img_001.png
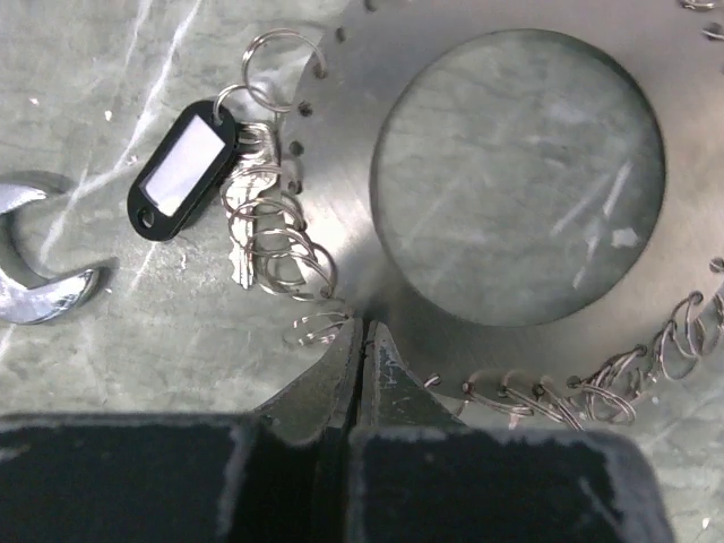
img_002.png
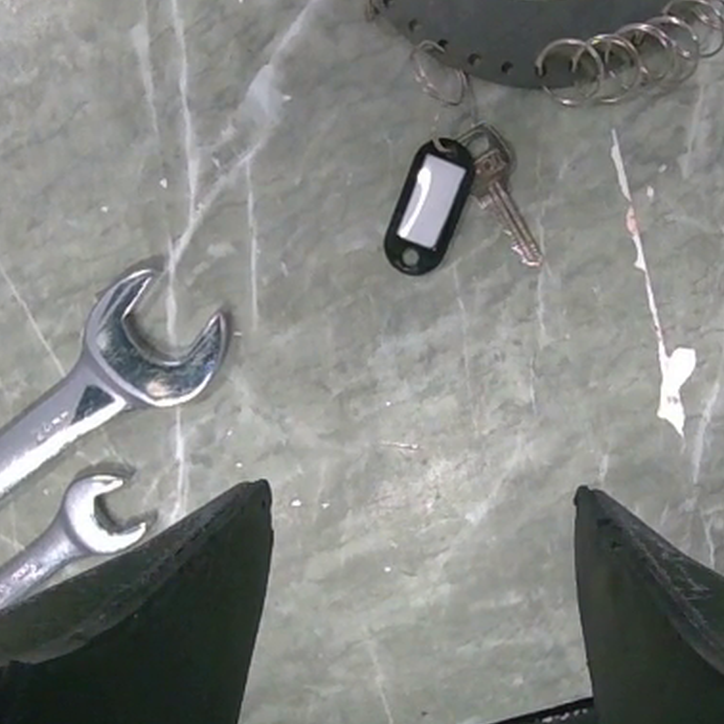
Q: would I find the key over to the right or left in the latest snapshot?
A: right
